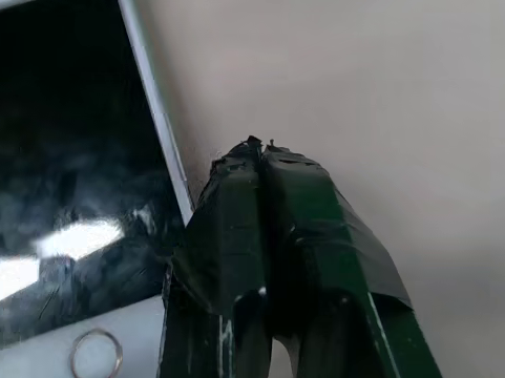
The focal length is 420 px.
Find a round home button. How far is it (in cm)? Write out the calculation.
Location: (95, 353)
Opposite edges: (70, 355), (121, 355)
Size in the image = 121 - 70 = 51 px
Physical size ≈ 1.1 cm
Depth = focal length · physical size / size in the image = 420 · 1.1 / 51 = 9.1 cm
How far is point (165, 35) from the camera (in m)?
0.130
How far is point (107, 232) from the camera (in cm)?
10.0
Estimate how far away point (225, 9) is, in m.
0.134
